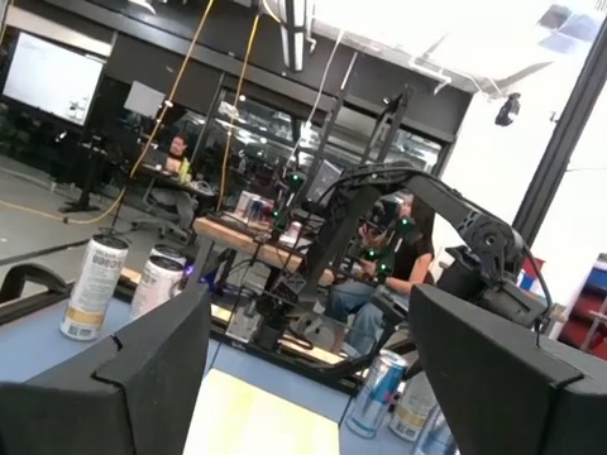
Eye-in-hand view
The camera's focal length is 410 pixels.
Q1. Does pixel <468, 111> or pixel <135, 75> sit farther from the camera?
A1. Pixel <468, 111>.

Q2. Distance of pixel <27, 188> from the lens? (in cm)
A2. Around 419 cm.

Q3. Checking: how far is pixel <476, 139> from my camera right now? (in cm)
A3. Around 479 cm.

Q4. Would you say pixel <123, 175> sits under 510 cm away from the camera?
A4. Yep.

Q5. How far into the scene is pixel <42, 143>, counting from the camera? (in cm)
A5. Around 417 cm.

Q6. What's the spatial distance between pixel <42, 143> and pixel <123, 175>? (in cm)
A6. Around 104 cm.

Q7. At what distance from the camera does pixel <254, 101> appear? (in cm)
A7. Around 448 cm.

